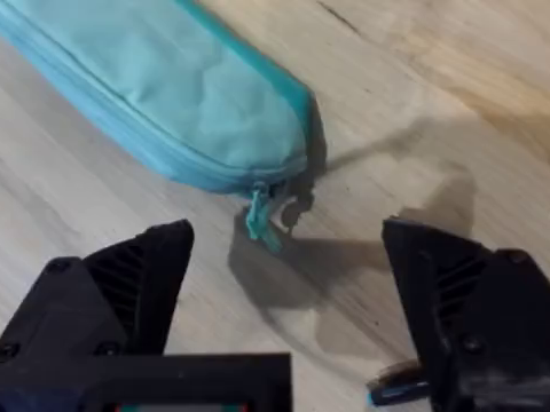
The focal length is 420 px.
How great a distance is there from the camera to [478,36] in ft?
0.688

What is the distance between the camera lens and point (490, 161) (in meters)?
0.215

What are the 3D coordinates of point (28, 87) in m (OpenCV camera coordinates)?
(-0.183, -0.088, 0.313)

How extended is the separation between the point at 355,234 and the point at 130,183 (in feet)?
0.522

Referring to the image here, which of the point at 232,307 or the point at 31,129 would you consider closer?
the point at 232,307

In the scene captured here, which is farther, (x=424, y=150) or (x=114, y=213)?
(x=114, y=213)

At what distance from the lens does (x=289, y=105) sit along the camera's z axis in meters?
0.217

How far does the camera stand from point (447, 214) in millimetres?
226

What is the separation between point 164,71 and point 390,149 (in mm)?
125

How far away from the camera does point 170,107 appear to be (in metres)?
0.182

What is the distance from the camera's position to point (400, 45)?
0.223 metres

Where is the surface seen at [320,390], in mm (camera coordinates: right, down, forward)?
(29, 117, 266)

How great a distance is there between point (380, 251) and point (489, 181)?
2.71 inches

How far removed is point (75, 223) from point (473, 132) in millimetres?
276

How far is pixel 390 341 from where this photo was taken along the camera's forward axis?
24.6 centimetres

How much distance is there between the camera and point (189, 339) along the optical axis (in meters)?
0.295

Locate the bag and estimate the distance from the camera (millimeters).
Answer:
[166,92], 185 millimeters

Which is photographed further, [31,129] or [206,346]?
[31,129]
